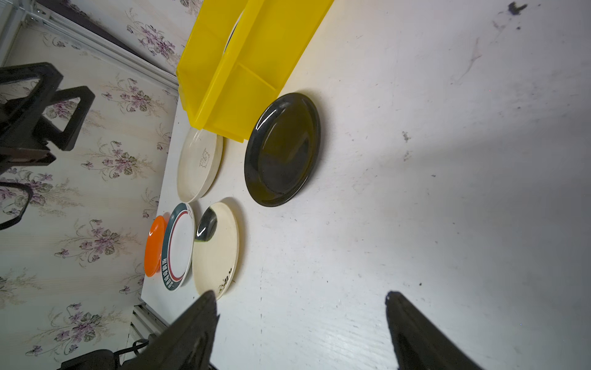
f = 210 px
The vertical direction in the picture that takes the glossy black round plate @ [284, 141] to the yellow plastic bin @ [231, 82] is up.
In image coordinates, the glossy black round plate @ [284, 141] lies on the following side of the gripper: left.
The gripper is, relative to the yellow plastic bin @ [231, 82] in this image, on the right.
